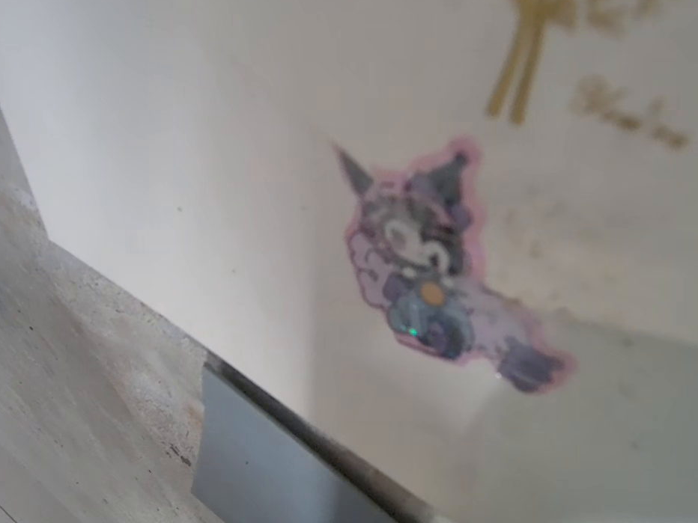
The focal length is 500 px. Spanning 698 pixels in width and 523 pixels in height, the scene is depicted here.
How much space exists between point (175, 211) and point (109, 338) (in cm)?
9.0

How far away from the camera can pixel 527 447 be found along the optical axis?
0.074m

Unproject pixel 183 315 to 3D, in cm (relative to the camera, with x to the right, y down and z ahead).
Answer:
(-3.9, 1.2, 11.9)

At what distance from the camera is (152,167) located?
0.092m

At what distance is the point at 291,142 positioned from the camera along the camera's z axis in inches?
2.72

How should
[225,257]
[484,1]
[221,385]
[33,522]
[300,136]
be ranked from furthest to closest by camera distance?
[33,522]
[221,385]
[225,257]
[300,136]
[484,1]

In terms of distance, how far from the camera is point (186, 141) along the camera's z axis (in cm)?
8.2

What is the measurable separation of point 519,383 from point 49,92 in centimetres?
9.7

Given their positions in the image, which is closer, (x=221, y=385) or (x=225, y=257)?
(x=225, y=257)

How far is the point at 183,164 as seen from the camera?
0.086m

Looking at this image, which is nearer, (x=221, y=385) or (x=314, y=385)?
(x=314, y=385)

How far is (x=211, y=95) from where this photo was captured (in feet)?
0.241

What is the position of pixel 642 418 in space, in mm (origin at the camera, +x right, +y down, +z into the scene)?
(36, 18, 60)

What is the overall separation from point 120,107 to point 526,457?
0.086 meters

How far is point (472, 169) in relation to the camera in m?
0.055

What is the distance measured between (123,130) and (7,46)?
0.098 feet

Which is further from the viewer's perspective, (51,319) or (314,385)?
(51,319)

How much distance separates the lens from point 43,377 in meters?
0.256

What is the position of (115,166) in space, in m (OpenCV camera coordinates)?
(-0.045, -0.017, 0.099)

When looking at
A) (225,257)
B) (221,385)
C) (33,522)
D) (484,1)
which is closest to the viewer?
(484,1)

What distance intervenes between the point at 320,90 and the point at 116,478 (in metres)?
0.307

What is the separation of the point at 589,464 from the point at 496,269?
1.24 inches

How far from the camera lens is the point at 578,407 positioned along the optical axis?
0.211 ft
